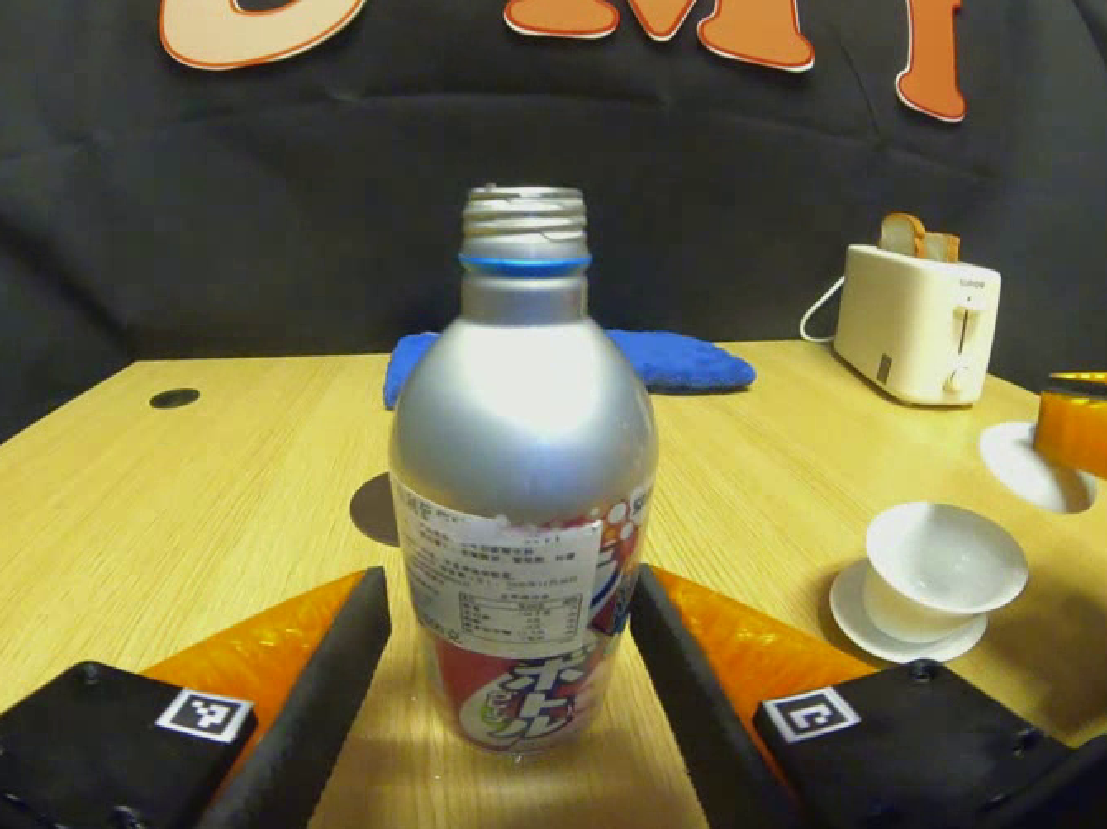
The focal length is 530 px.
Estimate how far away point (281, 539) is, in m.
0.253
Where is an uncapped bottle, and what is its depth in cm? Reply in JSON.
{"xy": [522, 448], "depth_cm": 9.2}
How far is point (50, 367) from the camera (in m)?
0.492
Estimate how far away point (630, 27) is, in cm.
41.2
